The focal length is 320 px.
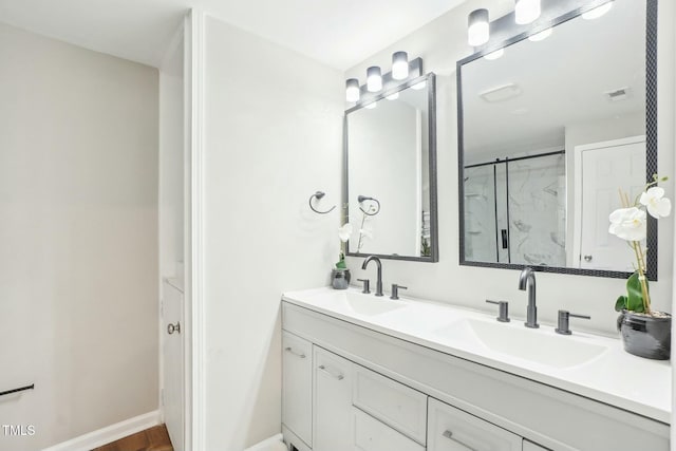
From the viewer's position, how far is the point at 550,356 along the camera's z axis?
1.14 metres

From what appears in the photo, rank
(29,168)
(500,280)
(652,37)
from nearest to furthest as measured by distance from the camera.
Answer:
(652,37) → (500,280) → (29,168)

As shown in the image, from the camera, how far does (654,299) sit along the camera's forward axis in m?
1.06

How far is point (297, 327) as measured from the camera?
1.76 metres

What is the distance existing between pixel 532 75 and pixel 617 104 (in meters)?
0.34

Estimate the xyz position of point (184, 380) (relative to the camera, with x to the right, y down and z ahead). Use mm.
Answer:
(-781, 790, 1640)

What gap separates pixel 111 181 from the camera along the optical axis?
2.01m

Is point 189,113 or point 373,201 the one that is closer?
point 189,113

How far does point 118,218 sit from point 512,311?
2.27 metres

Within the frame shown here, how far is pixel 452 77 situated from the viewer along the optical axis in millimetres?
1620

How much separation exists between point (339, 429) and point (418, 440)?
1.50 ft

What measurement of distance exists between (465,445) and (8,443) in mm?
2254

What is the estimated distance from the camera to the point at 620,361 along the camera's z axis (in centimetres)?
93

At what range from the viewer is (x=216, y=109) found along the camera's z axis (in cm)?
166

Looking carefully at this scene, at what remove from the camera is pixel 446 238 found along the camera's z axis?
1646mm

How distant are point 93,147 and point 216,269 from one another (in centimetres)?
114

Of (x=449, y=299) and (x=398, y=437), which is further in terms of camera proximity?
(x=449, y=299)

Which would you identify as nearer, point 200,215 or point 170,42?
point 200,215

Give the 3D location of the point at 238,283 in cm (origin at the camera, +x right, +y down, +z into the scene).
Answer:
(-53, 31, 172)

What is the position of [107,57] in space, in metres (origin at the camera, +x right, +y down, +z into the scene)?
(-1.43, -1.04, 2.00)

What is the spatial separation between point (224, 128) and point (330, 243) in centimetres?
94

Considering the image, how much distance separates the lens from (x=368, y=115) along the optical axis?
2.08 meters

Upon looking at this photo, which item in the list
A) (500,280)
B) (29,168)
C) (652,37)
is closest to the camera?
(652,37)
